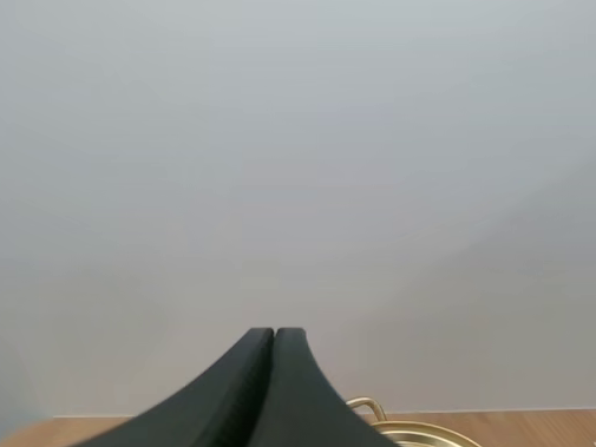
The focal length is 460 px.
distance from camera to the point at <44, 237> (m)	0.509
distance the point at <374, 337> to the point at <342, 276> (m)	0.084
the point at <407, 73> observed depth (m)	0.448
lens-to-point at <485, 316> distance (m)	0.508
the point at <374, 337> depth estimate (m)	0.521
